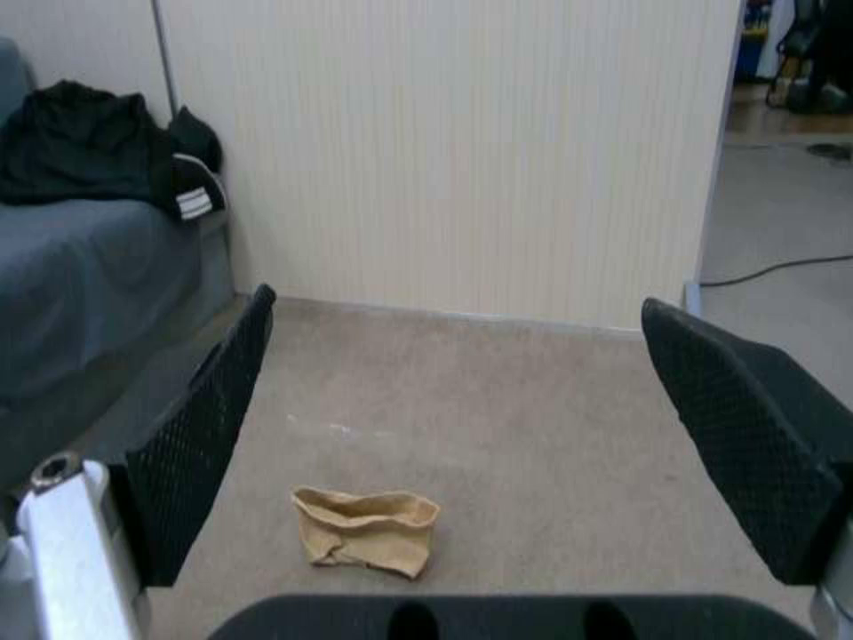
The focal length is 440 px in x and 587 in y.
1. Okay, and how long is the paper bag @ column 366, row 532, in meters?
0.187m
